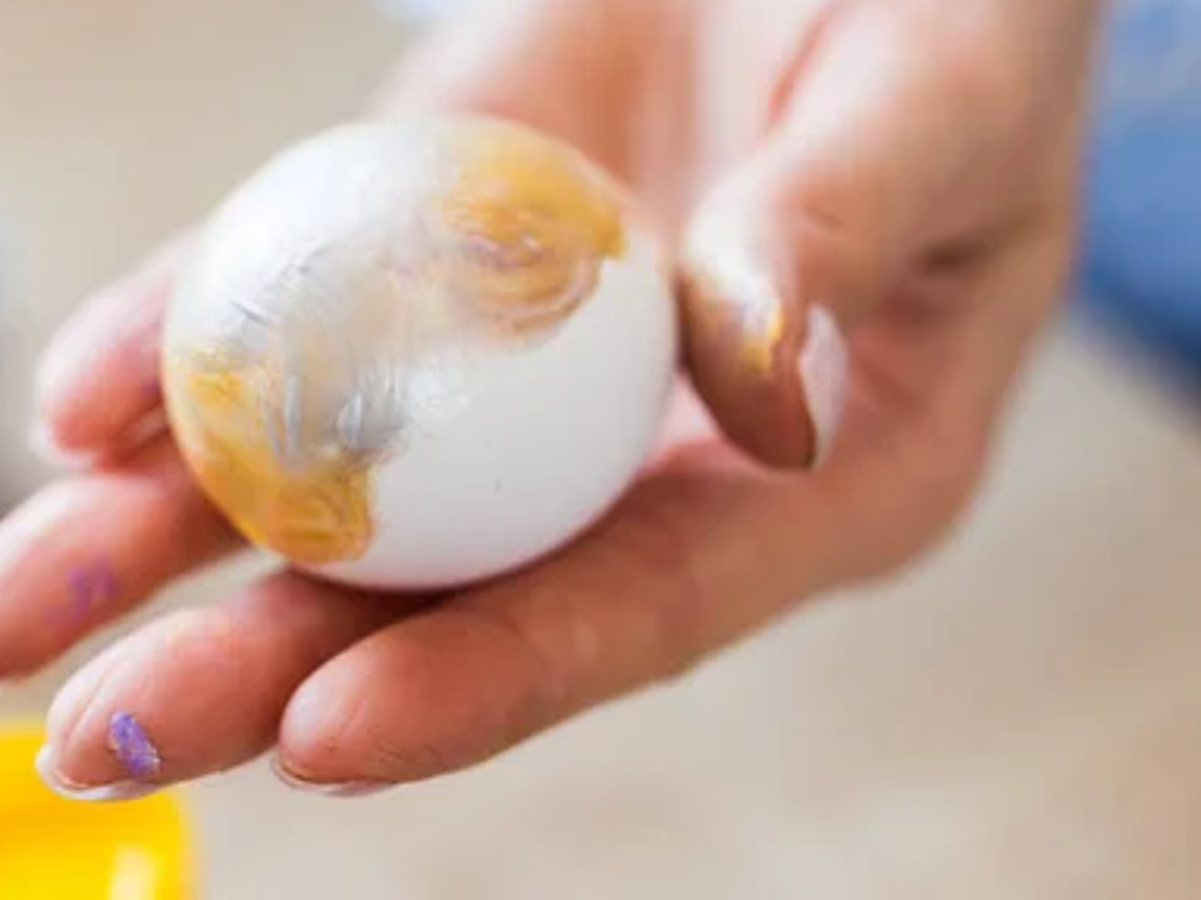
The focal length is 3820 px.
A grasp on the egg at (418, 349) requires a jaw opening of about 4.2 cm.
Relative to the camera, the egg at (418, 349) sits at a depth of 34.1 cm.
